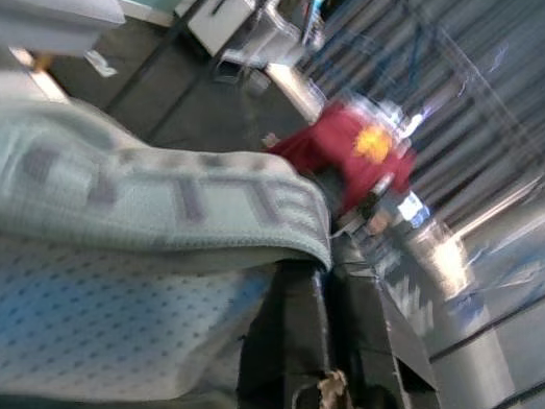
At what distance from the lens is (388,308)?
0.08m

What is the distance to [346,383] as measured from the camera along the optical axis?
0.06 meters

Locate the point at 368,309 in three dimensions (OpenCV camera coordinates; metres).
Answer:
(0.017, 0.018, 0.074)

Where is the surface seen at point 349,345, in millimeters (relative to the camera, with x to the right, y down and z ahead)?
(12, 23, 68)

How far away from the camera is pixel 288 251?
9.2 centimetres

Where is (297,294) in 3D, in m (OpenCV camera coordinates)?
(0.004, 0.016, 0.076)

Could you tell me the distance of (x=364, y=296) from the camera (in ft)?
0.25

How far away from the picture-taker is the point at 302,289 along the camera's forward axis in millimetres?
77

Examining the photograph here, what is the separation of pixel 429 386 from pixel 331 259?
3.0cm

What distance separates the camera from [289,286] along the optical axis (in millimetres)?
77

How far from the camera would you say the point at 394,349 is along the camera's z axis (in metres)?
0.07

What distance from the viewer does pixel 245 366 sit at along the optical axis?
72mm

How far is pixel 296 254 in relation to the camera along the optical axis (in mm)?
91
